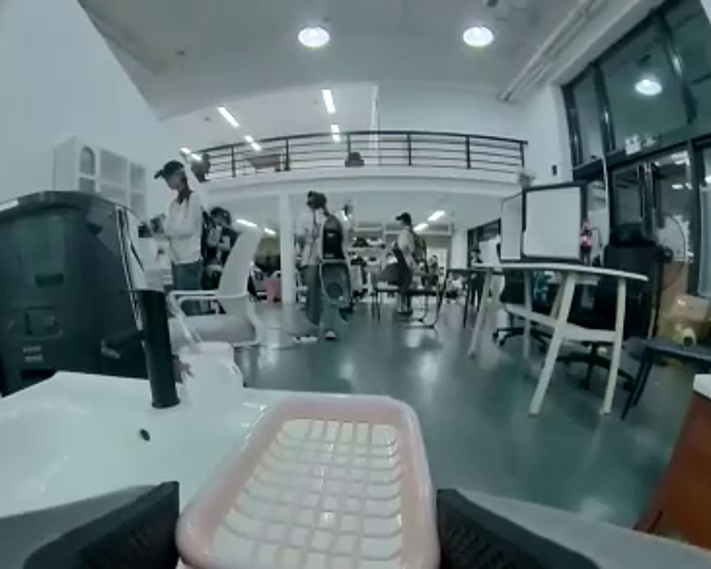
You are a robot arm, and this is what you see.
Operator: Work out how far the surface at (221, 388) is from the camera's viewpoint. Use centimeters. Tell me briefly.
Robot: About 34 centimeters from the camera.
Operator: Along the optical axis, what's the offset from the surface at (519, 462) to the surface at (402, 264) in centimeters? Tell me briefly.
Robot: Something like 266 centimeters.
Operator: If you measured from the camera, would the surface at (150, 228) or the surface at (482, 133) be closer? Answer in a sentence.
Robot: Pretty sure it's the surface at (150, 228).
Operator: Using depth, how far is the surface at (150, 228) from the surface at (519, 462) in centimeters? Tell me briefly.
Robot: Estimated: 265 centimeters.
